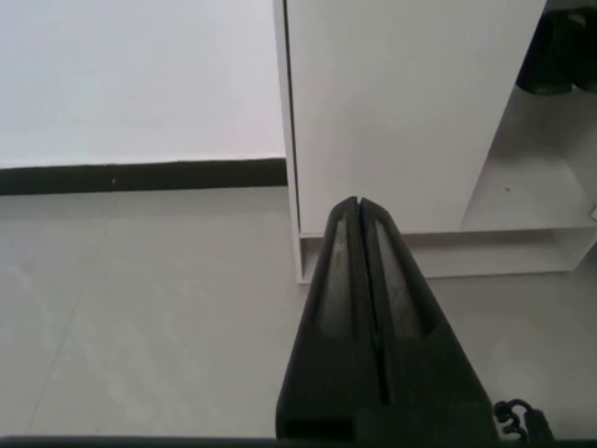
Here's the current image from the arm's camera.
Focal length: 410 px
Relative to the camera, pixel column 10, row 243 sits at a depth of 76.4 centimeters.
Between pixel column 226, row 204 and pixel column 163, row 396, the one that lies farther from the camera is pixel column 226, row 204.
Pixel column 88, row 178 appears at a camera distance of 80.7 centimeters.
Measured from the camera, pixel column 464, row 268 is 69.4 centimeters away.
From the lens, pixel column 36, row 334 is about 65.0 centimeters away.
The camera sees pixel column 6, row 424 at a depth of 56.9 centimeters.
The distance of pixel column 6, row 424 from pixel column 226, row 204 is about 46.8 centimeters.
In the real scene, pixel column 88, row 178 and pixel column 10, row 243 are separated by 17.7 centimeters, point to point.
